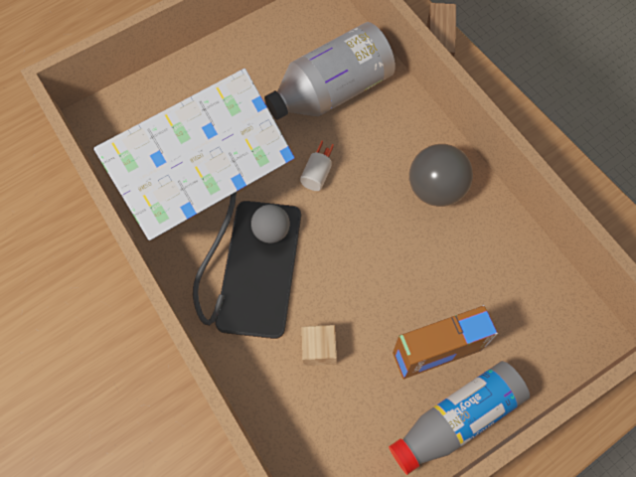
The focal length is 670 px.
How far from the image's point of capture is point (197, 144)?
0.63 metres

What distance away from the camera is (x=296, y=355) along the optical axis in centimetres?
67.5

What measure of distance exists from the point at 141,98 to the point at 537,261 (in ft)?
1.60

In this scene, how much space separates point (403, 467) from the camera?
0.60 metres

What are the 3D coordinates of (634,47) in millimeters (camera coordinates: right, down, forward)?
(911, -550, 1930)

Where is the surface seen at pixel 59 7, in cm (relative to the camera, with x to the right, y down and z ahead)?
(-32.9, -29.4, 85.3)

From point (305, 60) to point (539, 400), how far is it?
16.86 inches

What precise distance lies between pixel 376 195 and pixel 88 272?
0.32m

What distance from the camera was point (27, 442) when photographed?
65.0 cm

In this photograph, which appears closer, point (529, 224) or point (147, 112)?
point (529, 224)

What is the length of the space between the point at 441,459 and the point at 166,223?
0.34 m

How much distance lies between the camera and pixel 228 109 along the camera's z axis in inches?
25.11

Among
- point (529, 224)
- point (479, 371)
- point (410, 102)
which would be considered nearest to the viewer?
point (479, 371)

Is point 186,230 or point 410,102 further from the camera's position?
point 410,102

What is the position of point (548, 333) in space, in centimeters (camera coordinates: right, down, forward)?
(23.2, 9.6, 67.8)

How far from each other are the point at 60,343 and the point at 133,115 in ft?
0.90

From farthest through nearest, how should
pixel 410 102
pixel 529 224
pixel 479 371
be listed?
pixel 410 102, pixel 529 224, pixel 479 371

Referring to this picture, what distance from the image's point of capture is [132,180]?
2.032 ft

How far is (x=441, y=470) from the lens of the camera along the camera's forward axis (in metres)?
0.63

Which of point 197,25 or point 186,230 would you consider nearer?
point 186,230

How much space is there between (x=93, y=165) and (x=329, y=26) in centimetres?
33.0

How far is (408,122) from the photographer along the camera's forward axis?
0.78m

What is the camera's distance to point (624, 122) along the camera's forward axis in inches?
72.26
